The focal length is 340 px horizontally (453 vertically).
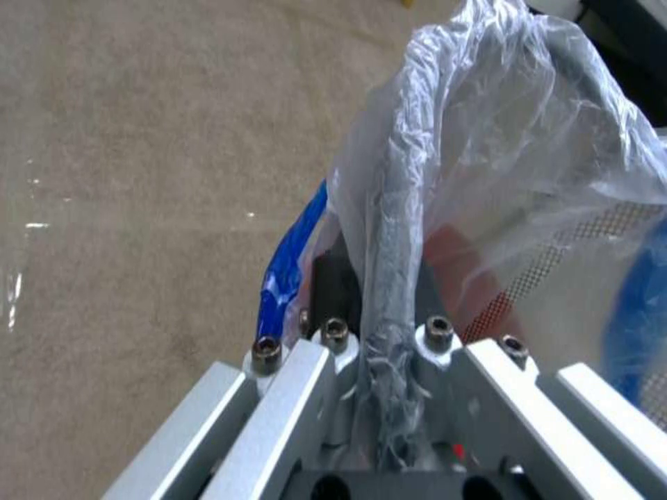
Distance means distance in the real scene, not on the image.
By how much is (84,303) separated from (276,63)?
619 mm

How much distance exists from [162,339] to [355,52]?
0.87m

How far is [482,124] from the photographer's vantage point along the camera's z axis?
0.14m

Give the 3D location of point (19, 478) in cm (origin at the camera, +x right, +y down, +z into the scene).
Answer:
(-33.7, 18.5, 36.0)

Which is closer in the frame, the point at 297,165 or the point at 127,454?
the point at 127,454

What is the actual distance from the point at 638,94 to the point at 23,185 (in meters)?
2.85

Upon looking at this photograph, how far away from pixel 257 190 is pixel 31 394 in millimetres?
400

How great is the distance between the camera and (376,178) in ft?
0.35

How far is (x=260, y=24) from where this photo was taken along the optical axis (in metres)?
0.93

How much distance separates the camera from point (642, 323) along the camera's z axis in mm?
169

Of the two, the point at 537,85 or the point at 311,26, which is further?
the point at 311,26

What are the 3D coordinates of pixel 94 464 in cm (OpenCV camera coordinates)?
(-27.7, 18.7, 38.7)

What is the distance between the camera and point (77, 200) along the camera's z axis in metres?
0.52

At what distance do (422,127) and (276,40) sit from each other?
930mm

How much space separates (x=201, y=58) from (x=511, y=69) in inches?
31.10

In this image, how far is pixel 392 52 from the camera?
117.1cm

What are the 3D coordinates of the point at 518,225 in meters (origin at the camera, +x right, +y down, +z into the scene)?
(0.096, -0.009, 0.175)

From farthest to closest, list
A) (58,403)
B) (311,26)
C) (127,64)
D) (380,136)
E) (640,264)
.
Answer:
(311,26) → (127,64) → (58,403) → (640,264) → (380,136)

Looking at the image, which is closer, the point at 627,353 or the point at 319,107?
the point at 627,353

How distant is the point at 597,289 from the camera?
176 mm

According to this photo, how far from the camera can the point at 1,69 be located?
567mm

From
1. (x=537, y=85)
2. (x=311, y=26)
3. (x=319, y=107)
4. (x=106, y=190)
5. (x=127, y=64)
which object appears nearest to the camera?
(x=537, y=85)

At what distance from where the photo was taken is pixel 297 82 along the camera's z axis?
87.3cm
